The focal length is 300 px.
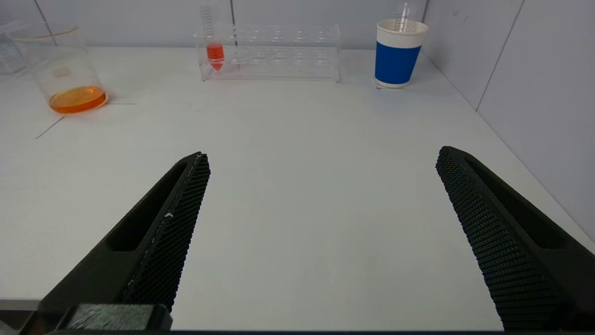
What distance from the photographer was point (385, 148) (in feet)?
1.213

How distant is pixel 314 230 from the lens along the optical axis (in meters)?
0.271

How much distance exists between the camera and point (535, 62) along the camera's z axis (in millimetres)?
332

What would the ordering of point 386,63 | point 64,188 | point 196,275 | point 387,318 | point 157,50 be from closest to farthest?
point 387,318 < point 196,275 < point 64,188 < point 386,63 < point 157,50

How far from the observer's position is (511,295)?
0.262 feet

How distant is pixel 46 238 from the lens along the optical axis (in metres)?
0.262

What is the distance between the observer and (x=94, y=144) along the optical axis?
1.222 feet

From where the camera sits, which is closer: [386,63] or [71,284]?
[71,284]

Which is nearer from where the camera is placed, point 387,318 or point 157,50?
point 387,318

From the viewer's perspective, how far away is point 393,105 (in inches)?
17.95

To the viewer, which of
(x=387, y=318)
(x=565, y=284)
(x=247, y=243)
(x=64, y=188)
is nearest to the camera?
(x=565, y=284)

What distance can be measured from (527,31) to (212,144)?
15.38 inches

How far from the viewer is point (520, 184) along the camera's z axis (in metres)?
0.323

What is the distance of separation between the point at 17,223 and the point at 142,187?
10.6 cm

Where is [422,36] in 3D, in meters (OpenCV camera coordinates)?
(0.182, -0.202, 0.448)

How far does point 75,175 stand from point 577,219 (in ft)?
1.670

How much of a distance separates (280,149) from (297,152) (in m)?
0.021

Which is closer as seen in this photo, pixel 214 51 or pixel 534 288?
pixel 534 288

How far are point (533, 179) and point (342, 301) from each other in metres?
0.264

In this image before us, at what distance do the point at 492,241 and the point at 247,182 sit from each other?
0.257m

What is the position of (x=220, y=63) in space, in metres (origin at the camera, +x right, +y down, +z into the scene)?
(-0.136, -0.184, 0.514)

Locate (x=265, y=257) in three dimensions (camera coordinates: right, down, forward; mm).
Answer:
(-28, 71, 249)

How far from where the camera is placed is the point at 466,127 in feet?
1.341
